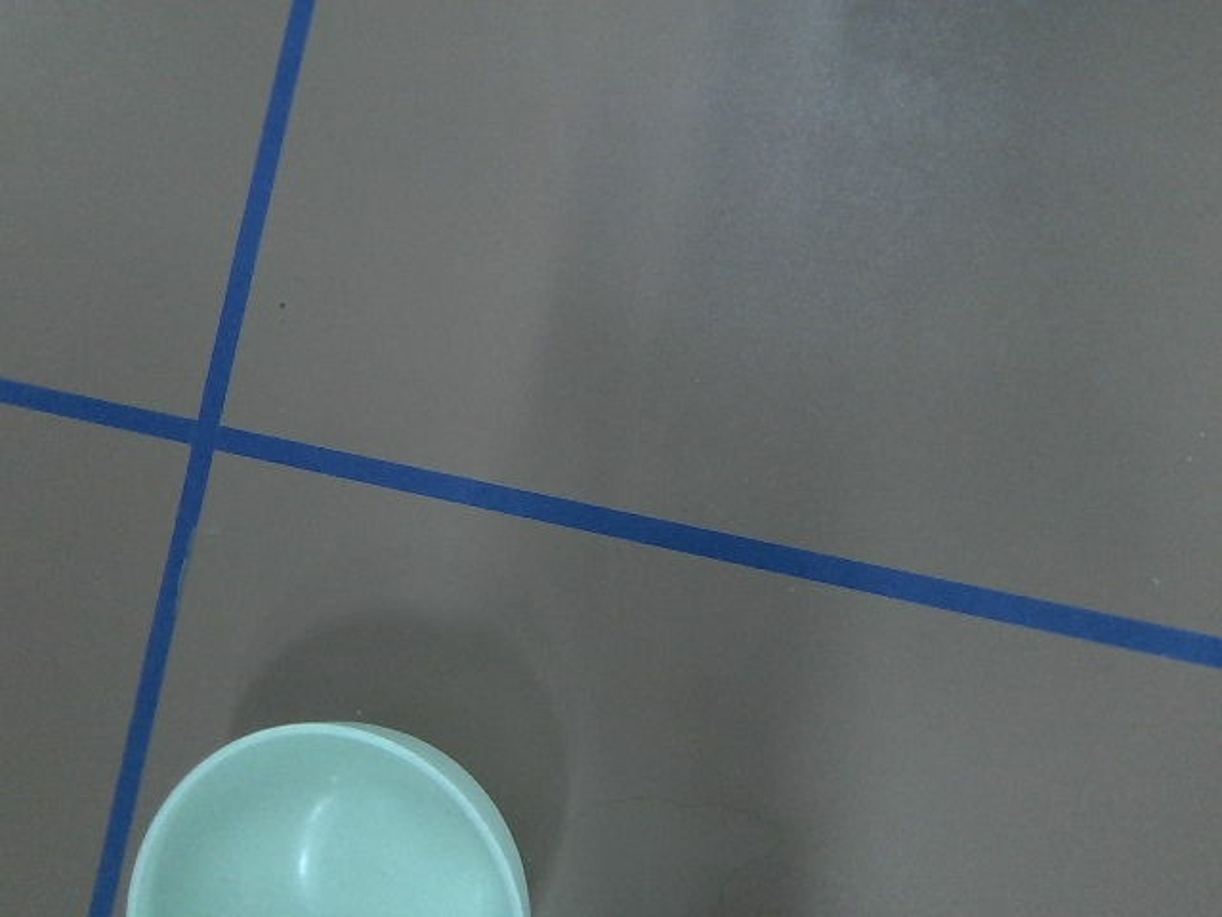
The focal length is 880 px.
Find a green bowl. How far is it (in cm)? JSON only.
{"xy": [337, 820], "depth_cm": 32.0}
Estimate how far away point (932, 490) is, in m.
0.309
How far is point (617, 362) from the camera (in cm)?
33.1
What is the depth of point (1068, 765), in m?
0.297
